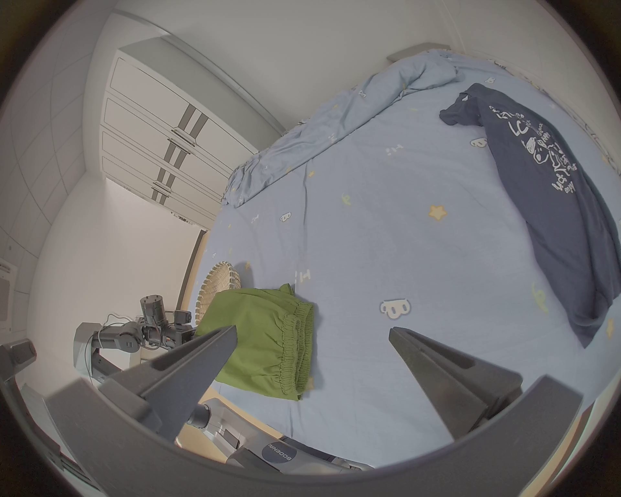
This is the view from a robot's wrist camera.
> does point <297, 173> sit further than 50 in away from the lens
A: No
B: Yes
A
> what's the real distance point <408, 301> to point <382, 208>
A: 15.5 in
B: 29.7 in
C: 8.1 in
C
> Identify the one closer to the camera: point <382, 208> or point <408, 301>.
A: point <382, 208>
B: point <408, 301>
B
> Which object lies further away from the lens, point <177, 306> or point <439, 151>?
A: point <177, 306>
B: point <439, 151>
A
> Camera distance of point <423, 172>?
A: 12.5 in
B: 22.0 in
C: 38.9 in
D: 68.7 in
A
